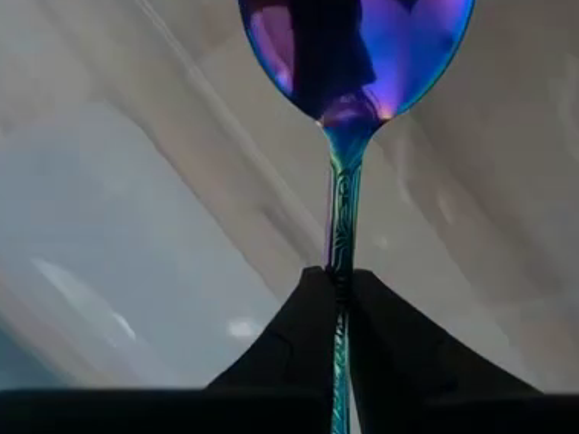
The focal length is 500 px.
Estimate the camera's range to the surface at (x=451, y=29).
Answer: 87 millimeters
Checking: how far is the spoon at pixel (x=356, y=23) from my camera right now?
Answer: 86 millimeters
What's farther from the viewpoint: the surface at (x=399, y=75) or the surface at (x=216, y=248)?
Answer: The surface at (x=216, y=248)
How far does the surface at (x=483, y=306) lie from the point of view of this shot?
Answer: 162 millimeters
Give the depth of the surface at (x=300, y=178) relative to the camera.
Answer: 158 millimeters
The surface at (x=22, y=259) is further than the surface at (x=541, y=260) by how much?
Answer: 106 millimeters
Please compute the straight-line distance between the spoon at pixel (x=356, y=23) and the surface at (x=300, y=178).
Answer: 76 millimeters
